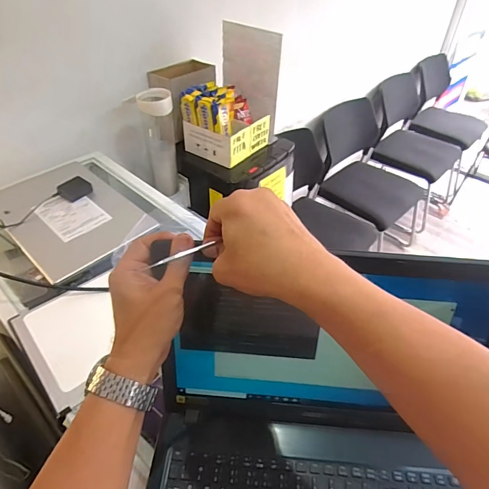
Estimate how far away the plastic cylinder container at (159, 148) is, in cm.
98.8
